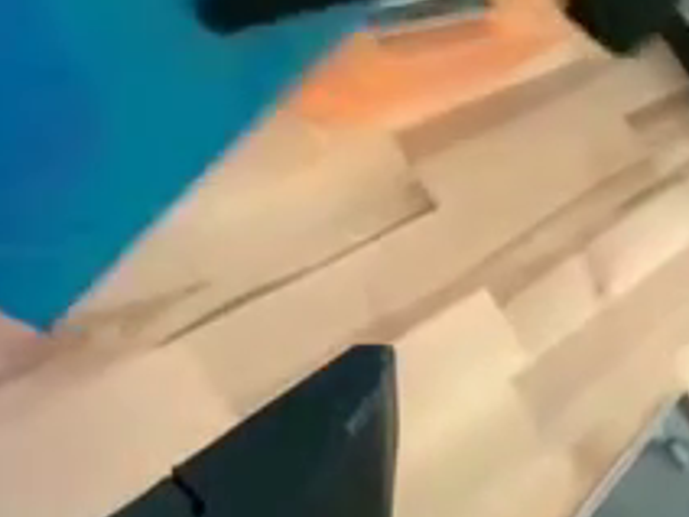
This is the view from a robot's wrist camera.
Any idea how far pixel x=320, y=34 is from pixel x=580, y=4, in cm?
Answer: 10.5
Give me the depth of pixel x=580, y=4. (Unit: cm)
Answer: 24.4
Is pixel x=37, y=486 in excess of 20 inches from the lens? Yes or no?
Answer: No
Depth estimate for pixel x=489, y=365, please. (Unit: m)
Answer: 0.502
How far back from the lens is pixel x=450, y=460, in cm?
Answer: 46.9
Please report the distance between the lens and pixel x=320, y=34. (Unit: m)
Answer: 0.327
